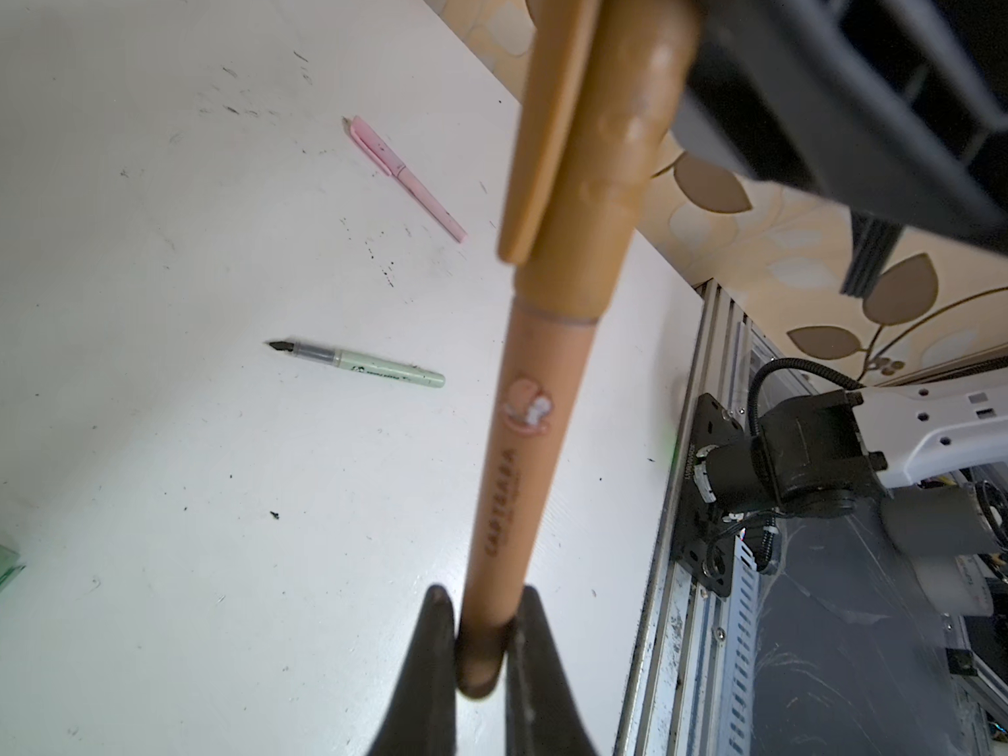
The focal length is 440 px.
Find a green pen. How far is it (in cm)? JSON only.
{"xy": [349, 362], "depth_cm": 30.4}
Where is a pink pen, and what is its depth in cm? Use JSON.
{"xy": [362, 134], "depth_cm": 38.7}
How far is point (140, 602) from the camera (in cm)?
21.2
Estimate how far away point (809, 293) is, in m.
0.612
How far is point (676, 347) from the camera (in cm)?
53.2
